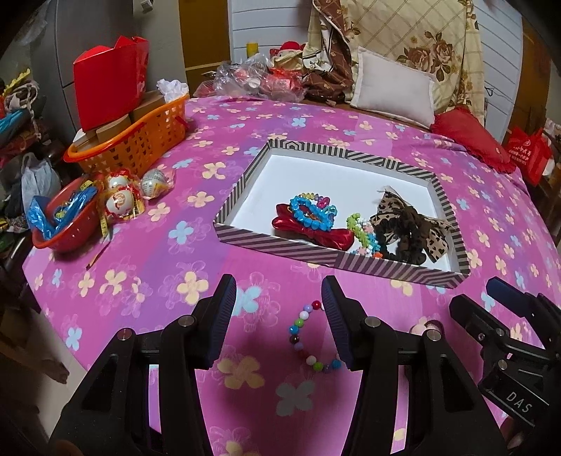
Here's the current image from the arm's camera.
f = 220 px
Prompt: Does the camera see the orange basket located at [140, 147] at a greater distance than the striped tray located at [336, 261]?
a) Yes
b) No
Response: a

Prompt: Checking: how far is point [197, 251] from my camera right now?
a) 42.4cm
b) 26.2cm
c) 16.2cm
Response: b

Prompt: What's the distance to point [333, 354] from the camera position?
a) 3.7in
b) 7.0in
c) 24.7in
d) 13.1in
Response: b

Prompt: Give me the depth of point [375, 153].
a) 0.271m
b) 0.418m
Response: b

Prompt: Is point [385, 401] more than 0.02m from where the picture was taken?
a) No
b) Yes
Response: b

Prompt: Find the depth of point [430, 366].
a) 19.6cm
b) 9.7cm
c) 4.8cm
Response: c

